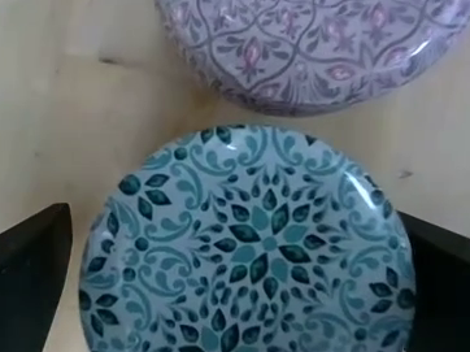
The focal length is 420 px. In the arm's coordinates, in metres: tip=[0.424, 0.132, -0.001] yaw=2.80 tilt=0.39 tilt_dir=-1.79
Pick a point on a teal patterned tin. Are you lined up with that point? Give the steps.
Teal patterned tin: at (243, 260)
Spot straight below the gripper: (225, 225)
Error right in the image: about 0.001 m
Error up in the image: about -0.001 m
Image right, in the arm's axes = (cos(yaw), sin(yaw)) = (cos(2.80), sin(2.80)) = (-0.942, 0.335)
Image up, in the arm's axes = (-sin(yaw), cos(yaw)) = (-0.335, -0.942)
Move = error right * image right + error up * image up = 0.001 * (-0.942, 0.335) + (-0.001) * (-0.335, -0.942) = (-0.001, 0.001) m
New position = tip + move = (0.424, 0.132) + (-0.001, 0.001) = (0.423, 0.133) m
Length of the move = sqrt((-0.001)^2 + 0.001^2) = 0.001 m
Lined up (within 0.02 m)? 0.001 < 0.02, so yes
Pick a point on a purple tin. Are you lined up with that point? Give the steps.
Purple tin: at (322, 7)
Spot straight below the gripper: (225, 225)
Error right in the image: about 0.016 m
Error up in the image: about 0.043 m
Image right, in the arm's axes = (cos(yaw), sin(yaw)) = (cos(2.80), sin(2.80)) = (-0.942, 0.335)
Image up, in the arm's axes = (-sin(yaw), cos(yaw)) = (-0.335, -0.942)
Move = error right * image right + error up * image up = 0.016 * (-0.942, 0.335) + 0.043 * (-0.335, -0.942) = (-0.029, -0.035) m
New position = tip + move = (0.424, 0.132) + (-0.029, -0.035) = (0.395, 0.097) m
Length of the move = sqrt((-0.029)^2 + (-0.035)^2) = 0.045 m
Lined up (within 0.02 m)? 0.045 >= 0.02, so no
